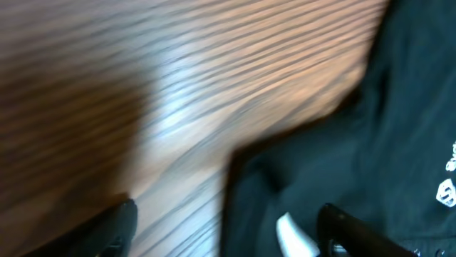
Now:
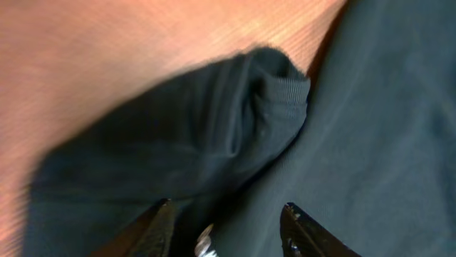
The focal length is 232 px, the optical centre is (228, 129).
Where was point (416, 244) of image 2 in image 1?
[414, 183]
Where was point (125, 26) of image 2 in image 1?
out of view
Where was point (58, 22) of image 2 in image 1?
out of view
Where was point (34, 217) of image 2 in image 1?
out of view
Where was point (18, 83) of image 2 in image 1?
out of view
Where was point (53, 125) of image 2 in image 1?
out of view
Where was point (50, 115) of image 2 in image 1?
out of view
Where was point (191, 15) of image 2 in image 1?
out of view
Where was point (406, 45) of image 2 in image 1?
out of view
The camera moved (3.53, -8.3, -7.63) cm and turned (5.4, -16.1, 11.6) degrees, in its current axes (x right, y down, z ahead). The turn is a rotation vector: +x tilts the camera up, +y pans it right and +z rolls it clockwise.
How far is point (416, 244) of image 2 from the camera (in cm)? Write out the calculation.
Match in image 1: (414, 183)
Lens distortion: small
Corrected for the turn = (414, 183) rotated by (-5.4, 16.1, -11.6) degrees = (579, 168)
Parallax in x = 579 − 416 = 163 px
Pixels from centre = 579 − 228 = 351 px
Depth = (focal length × move right − pixels from centre × move ahead) / parallax = (232 × 3.53 − 351 × (-7.63)) / 163 = (818.96 − (-2678.13)) / 163 = 3497.09 / 163 = 21.5 cm
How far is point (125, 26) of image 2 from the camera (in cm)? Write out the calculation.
Match in image 1: out of view, so can't triangulate
Estimated depth ≈ 17.7 cm
